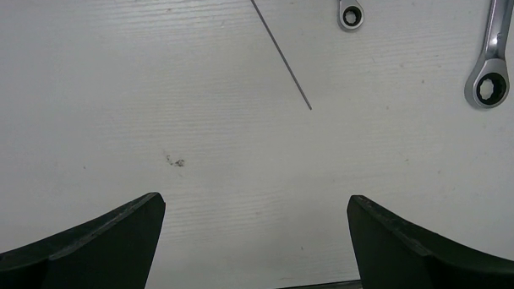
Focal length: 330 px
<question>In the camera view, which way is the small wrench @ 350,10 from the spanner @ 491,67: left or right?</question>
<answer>Left</answer>
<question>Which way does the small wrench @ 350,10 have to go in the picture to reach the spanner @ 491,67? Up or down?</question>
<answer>Down</answer>
